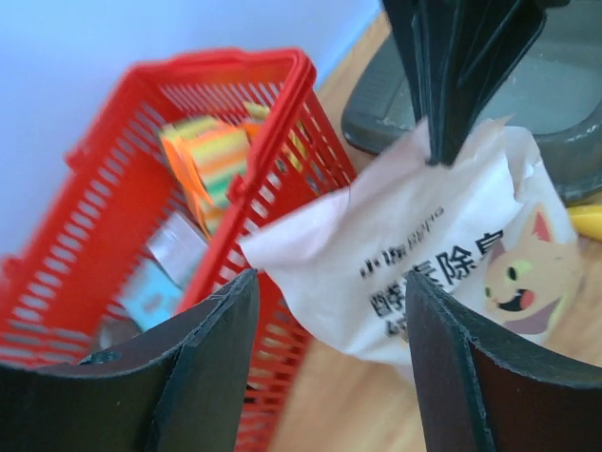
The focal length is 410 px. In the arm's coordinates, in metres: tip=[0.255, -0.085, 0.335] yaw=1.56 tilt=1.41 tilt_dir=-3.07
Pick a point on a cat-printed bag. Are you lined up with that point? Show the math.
Cat-printed bag: at (466, 224)
Going straight down, the gripper lands at: (488, 392)
Error right in the picture: about 0.038 m, after correcting for the viewing angle (in raw pixels, the point is left of the landing spot)
Error up in the picture: about 0.060 m
Picture right, in the arm's axes = (cos(yaw), sin(yaw)) = (cos(1.56), sin(1.56)) = (0.011, 1.000)
Picture up, in the arm's axes = (-sin(yaw), cos(yaw)) = (-1.000, 0.011)
Move = error right * picture right + error up * picture up = 0.038 * (0.011, 1.000) + 0.060 * (-1.000, 0.011) = (-0.060, 0.039) m
New position = tip + move = (0.255, -0.085) + (-0.060, 0.039) = (0.195, -0.046) m
Length of the move = sqrt((-0.060)^2 + 0.039^2) = 0.072 m
Lined up (within 0.02 m)? 0.072 >= 0.02, so no
